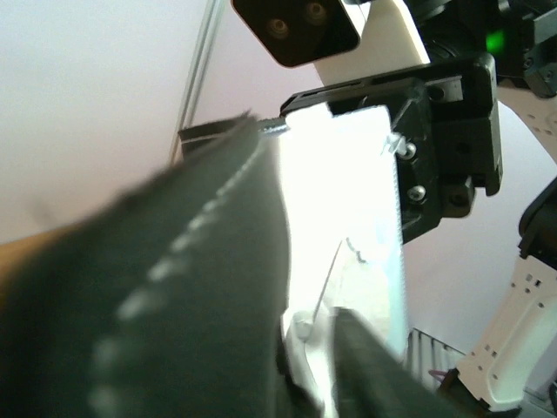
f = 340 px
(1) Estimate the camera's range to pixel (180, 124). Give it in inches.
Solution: I'd say 34.7 inches.
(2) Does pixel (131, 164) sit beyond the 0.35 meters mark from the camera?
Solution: Yep
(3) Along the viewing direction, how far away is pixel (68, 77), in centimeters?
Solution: Approximately 57.1 centimeters.
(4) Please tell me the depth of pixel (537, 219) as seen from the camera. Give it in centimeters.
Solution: 36.9 centimeters, roughly.
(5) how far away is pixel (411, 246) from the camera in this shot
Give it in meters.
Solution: 0.752 meters from the camera.
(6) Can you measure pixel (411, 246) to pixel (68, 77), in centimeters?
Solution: About 74.2 centimeters, straight-line.
